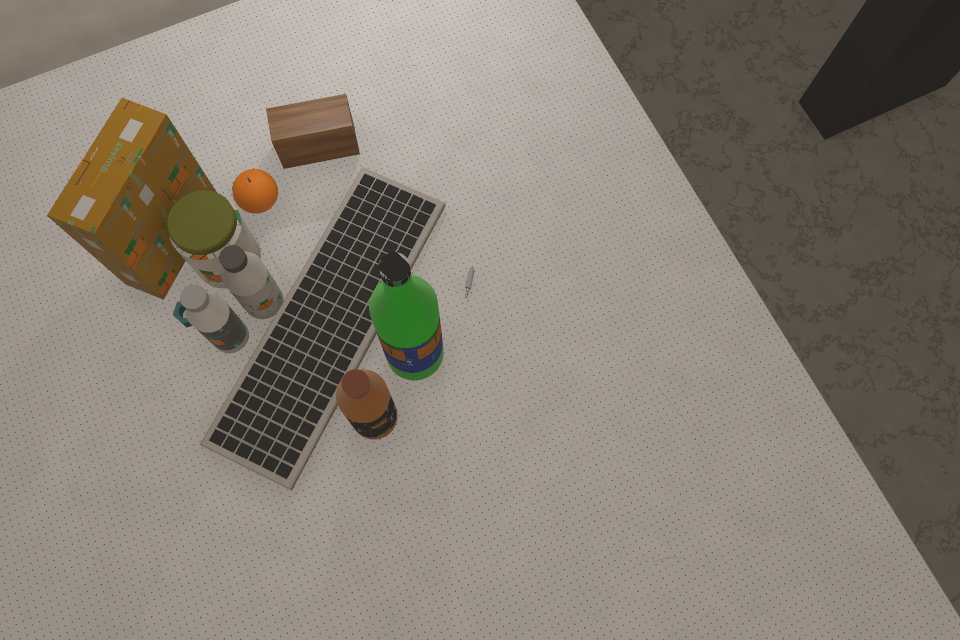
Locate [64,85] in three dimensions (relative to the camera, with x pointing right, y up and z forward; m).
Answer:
(-0.611, 0.345, 1.189)

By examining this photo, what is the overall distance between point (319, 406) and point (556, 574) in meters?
0.36

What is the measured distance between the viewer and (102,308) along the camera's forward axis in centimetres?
108.1

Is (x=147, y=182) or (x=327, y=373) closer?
(x=147, y=182)

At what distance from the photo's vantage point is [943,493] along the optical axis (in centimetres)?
167.1

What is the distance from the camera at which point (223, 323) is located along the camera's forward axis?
97.5 centimetres

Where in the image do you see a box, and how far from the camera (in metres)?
(131, 197), 0.926 metres

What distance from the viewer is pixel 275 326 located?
1057mm

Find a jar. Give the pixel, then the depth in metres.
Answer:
[208, 232], 0.980 metres

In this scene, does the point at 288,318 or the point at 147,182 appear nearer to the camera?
the point at 147,182

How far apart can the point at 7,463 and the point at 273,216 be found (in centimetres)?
45.9

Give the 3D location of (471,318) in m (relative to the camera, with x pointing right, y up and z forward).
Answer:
(-0.011, 0.002, 1.081)

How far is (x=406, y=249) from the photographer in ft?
3.59

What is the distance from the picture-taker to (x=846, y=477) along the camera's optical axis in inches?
40.12

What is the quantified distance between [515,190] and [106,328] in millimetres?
583

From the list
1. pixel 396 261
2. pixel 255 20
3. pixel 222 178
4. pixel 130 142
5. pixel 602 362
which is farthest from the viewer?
pixel 255 20

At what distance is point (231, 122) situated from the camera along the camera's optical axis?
1.17m

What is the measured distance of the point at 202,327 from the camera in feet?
3.15

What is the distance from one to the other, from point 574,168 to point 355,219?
0.32 metres
